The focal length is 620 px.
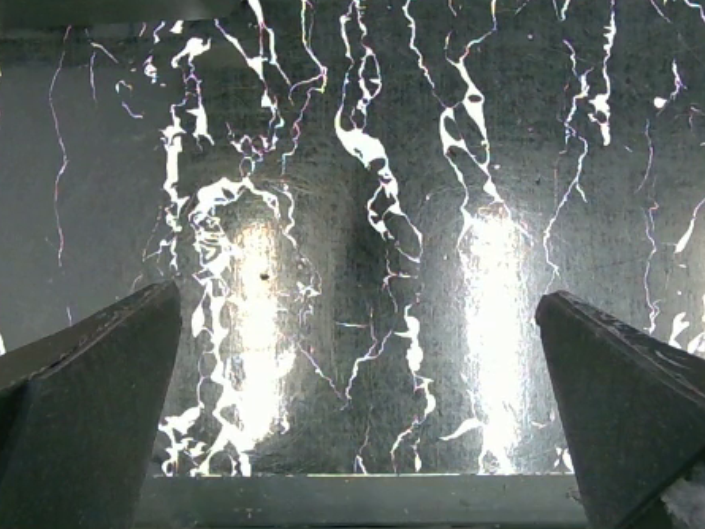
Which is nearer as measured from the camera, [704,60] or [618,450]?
[618,450]

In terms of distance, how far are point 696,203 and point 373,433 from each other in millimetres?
209

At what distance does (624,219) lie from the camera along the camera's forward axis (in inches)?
12.52

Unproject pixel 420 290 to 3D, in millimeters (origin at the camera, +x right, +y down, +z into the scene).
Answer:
(36, 13, 325)

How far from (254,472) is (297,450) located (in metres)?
0.026

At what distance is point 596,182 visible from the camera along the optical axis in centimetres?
31.7

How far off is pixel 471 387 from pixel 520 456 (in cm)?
4.5

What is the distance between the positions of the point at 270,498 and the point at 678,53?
324 mm

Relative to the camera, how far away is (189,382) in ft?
1.096

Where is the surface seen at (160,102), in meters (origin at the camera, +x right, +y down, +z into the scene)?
(-0.101, -0.086, 0.324)

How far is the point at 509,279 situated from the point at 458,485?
0.374ft

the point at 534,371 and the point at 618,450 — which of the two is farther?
the point at 534,371

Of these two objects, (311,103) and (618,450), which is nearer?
(618,450)

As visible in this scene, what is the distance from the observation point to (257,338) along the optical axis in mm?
331

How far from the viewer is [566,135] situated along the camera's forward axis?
316 millimetres

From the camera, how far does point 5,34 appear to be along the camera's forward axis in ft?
1.066

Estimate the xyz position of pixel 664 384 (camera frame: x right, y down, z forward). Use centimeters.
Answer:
(4.7, 1.8, 9.3)

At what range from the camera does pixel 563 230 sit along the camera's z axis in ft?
1.050

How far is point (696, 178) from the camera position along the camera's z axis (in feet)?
1.033

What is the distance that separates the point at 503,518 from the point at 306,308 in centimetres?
15.6

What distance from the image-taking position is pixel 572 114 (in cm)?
31.5
